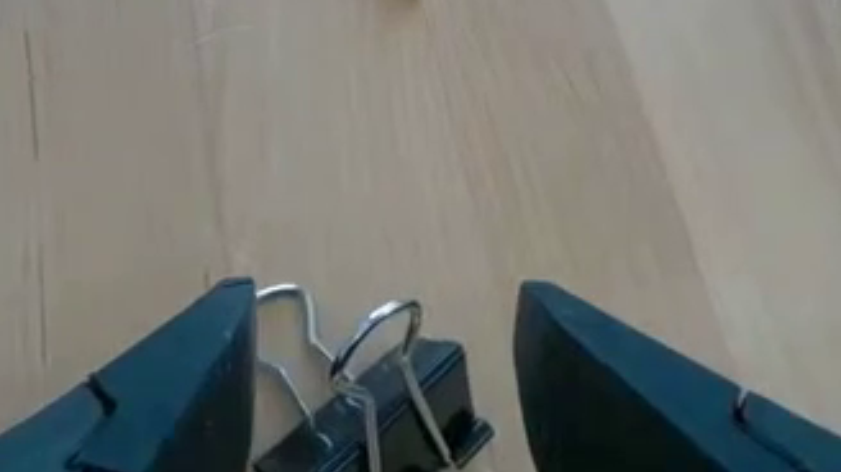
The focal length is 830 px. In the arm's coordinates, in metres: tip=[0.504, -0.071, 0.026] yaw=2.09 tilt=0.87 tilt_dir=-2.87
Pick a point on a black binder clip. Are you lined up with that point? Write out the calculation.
Black binder clip: at (370, 439)
Spot straight below the gripper: (322, 365)
Error right in the picture ~ 0.003 m
Error up in the picture ~ -0.013 m
Picture right, in the arm's axes = (cos(yaw), sin(yaw)) = (cos(2.09), sin(2.09)) = (-0.496, 0.868)
Picture up, in the arm's axes = (-sin(yaw), cos(yaw)) = (-0.868, -0.496)
Move = error right * picture right + error up * picture up = 0.003 * (-0.496, 0.868) + (-0.013) * (-0.868, -0.496) = (0.010, 0.009) m
Goal = tip + move = (0.504, -0.071) + (0.010, 0.009) = (0.514, -0.062) m
Length of the move = sqrt(0.010**2 + 0.009**2) = 0.013 m
Lined up (within 0.02 m)? 0.013 < 0.02, so yes
